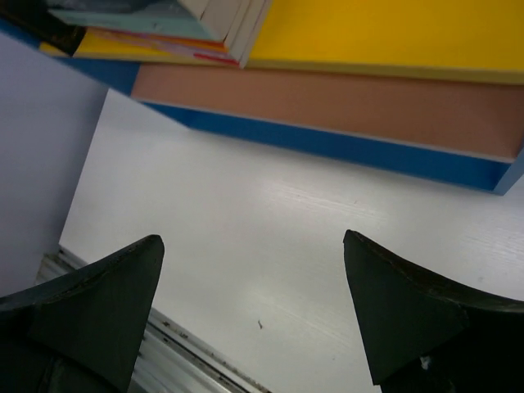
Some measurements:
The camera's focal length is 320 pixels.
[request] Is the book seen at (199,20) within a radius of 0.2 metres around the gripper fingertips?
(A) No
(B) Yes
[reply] B
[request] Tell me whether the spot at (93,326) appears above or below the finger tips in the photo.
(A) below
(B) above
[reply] A
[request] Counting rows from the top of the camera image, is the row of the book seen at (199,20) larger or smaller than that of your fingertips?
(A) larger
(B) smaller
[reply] B
